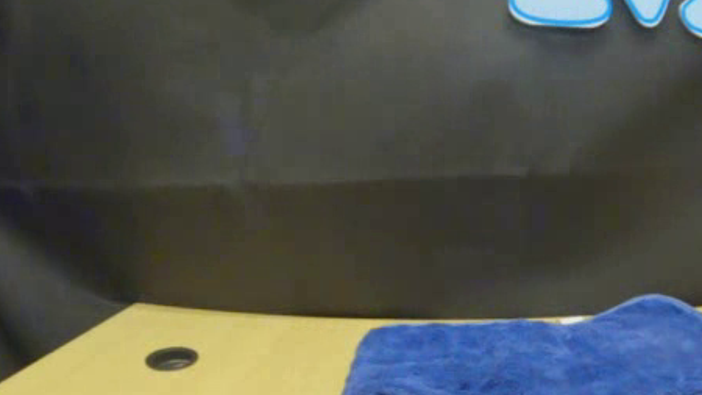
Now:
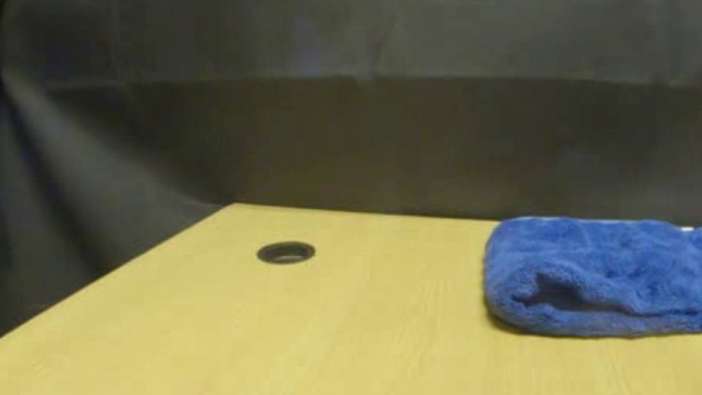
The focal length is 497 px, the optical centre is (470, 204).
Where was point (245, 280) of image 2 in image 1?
[133, 384]
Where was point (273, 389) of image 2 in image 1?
out of view
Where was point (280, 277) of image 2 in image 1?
[163, 382]
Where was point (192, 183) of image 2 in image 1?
[96, 282]
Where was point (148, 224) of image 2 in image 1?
[61, 319]
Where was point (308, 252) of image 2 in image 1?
[191, 358]
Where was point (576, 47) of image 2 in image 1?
[444, 139]
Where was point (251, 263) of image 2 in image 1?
[140, 368]
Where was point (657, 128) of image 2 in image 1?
[537, 215]
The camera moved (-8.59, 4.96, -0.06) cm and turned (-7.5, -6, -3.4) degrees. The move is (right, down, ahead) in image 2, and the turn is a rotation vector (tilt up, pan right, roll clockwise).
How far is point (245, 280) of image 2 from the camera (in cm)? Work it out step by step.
In image 1: (133, 384)
Lens distortion: too large to triangulate
Estimated depth ≈ 40.2 cm
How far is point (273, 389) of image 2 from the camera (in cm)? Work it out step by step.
In image 1: out of view, so can't triangulate
Estimated depth ≈ 25.7 cm
